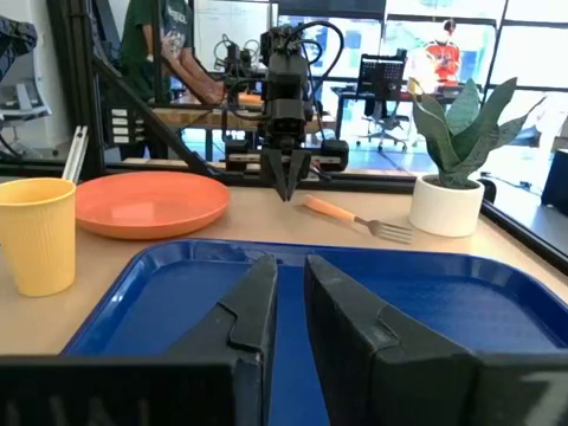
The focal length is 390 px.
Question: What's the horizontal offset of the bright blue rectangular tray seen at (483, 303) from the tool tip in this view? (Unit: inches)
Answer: Roughly 8.9 inches right.

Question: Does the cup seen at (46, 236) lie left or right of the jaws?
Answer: Left, as far as I can tell.

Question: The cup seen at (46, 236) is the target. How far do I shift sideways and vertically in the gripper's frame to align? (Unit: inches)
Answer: You'd move 8.5 inches left and 3.7 inches down.

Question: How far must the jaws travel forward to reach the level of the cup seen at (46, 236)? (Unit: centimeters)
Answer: Looks like 23.8 centimeters.

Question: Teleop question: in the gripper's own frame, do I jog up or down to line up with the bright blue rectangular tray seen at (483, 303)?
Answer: You'd move down.

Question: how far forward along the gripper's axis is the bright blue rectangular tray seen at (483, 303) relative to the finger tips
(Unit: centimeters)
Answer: 25.7 centimeters or so.

